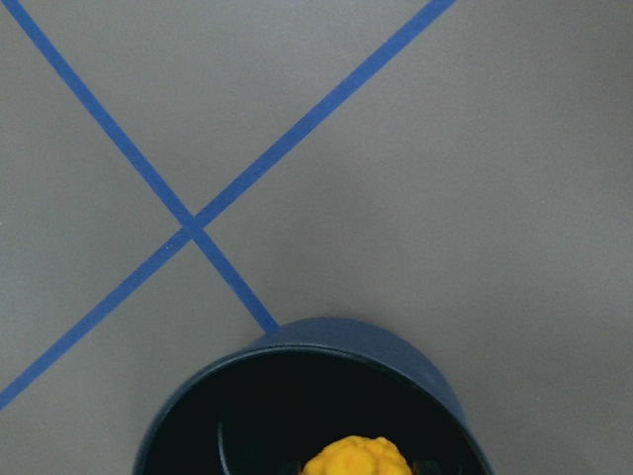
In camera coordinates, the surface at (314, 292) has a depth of 28.5cm.
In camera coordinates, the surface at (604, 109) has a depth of 25.0cm.
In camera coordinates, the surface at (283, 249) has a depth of 28.7cm.
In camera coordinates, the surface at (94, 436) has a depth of 31.8cm.
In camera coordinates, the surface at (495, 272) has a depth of 26.4cm.
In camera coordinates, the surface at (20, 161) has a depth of 32.0cm.
